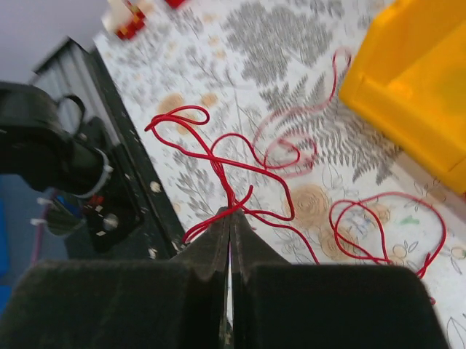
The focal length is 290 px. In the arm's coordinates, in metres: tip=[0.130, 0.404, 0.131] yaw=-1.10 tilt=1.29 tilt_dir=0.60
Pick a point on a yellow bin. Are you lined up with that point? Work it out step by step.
Yellow bin: at (405, 81)
Where the gripper would land, going straight down: (285, 247)
Gap right in the image ≈ 0.119 m
Gap up in the image ≈ 0.138 m
Image right, in the arm's axes = (cos(yaw), sin(yaw)) = (cos(-1.10), sin(-1.10)) = (0.454, -0.891)
Image up, in the arm's axes = (-sin(yaw), cos(yaw)) = (0.891, 0.454)
Move = gap right * image right + gap up * image up = 0.119 * (0.454, -0.891) + 0.138 * (0.891, 0.454) = (0.177, -0.043) m
New position = tip + move = (0.130, 0.404) + (0.177, -0.043) = (0.307, 0.361) m
Distance to move = sqrt(0.177^2 + (-0.043)^2) = 0.182 m
Lined up (within 0.02 m)? 0.182 >= 0.02, so no
